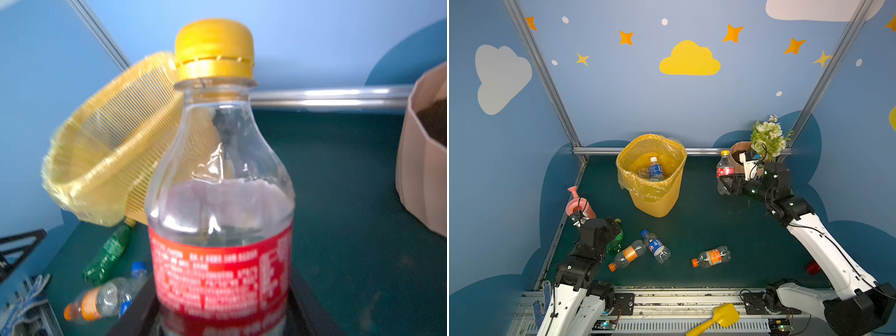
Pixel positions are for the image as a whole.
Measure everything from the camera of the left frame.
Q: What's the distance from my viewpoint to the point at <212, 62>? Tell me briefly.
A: About 60 mm.
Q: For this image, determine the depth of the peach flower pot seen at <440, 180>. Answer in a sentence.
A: Its depth is about 220 mm.
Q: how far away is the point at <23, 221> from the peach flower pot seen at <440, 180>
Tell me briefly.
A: About 931 mm apart.
